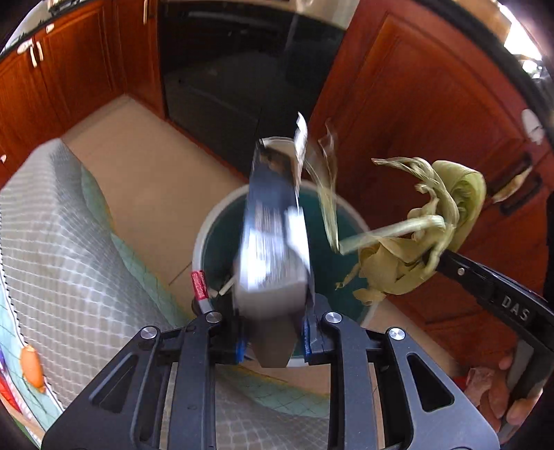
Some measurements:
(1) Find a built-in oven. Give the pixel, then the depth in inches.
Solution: (225, 69), 15.8 inches
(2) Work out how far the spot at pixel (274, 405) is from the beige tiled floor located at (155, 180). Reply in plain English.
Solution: Around 31.7 inches.
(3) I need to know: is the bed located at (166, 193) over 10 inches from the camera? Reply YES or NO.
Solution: I'd need a view that shows the bed, and this one doesn't.
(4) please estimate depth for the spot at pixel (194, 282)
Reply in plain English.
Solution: Maybe 8.1 inches.
